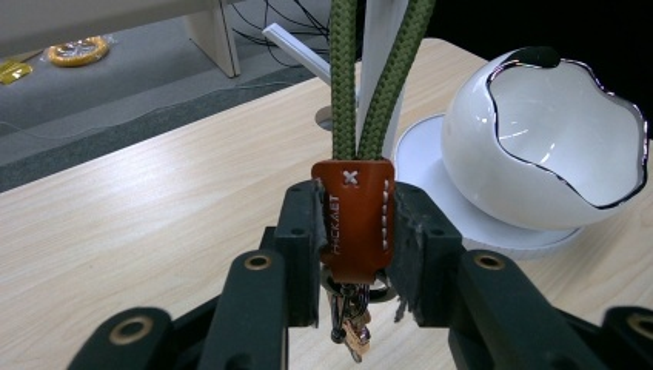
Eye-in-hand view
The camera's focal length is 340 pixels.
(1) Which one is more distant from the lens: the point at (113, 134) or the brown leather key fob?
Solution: The more distant is the point at (113, 134).
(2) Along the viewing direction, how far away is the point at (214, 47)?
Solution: Around 1.628m.
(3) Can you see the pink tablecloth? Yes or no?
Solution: No.
